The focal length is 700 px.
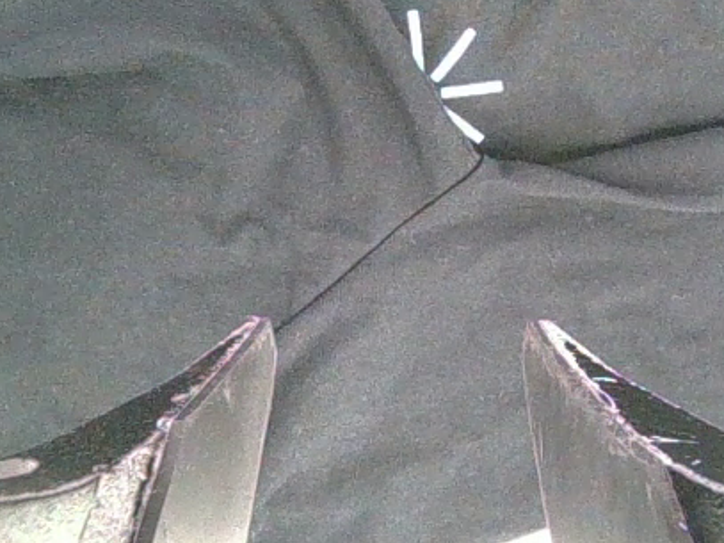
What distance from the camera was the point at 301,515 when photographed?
0.892 feet

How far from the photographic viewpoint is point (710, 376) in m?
0.269

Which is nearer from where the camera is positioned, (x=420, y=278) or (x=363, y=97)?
(x=363, y=97)

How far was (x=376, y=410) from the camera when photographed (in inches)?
10.25

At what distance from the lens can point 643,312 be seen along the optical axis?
25.8 cm

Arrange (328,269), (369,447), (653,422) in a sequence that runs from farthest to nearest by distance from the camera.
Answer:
(369,447), (328,269), (653,422)

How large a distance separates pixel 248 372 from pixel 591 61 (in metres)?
0.166

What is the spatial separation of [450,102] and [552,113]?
0.036m

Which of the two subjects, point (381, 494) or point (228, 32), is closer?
point (228, 32)

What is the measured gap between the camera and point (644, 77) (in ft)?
0.760

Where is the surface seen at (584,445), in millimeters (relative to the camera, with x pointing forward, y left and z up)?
(102, -33, -26)

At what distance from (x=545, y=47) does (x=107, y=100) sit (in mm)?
141

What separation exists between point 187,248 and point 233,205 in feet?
0.070

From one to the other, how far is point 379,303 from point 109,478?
17.7 centimetres

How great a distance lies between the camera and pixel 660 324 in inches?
10.26

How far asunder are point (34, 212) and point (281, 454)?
0.119 meters

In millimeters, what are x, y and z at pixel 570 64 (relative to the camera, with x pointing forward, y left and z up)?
(229, -70, 70)

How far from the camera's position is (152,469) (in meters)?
0.082

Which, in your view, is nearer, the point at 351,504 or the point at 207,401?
the point at 207,401

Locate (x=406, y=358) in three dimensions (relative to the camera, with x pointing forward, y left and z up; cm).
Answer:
(25.5, -1.7, -3.2)

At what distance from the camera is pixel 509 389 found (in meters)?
0.264

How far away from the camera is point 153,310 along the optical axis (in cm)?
24.1

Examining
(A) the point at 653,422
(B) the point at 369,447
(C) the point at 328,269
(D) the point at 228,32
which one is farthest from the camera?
(B) the point at 369,447
